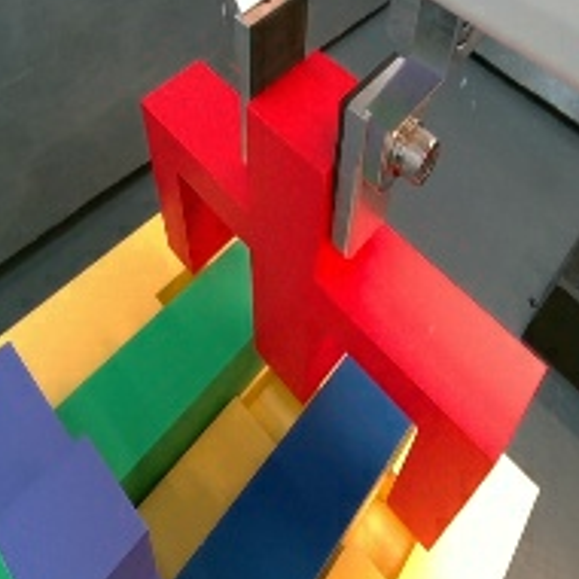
ok so the surface at (208,528) and the surface at (114,74), which one is further away from the camera in this shot surface at (114,74)
What's the range from the camera to the surface at (169,330) in inches? Digits only. 8.5
In this picture, how far from the camera is the surface at (458,562) in inches? Digits only. 8.4
Which one's nearer, the surface at (419,373) or the surface at (166,47)? surface at (419,373)
does the camera sit more than 30 inches from the surface at (41,223) No
Please estimate how far the surface at (114,74) lies from the surface at (169,330). (in inches) Digits only. 8.1
